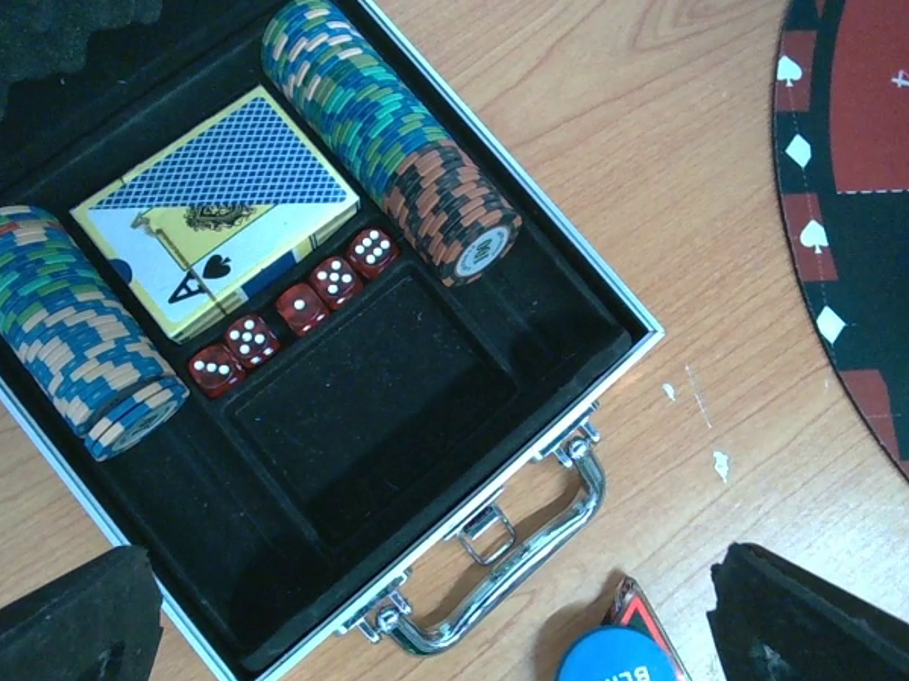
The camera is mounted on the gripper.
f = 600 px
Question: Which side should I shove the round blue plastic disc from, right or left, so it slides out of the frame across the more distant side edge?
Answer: Right

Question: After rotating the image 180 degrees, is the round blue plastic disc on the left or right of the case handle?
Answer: Left

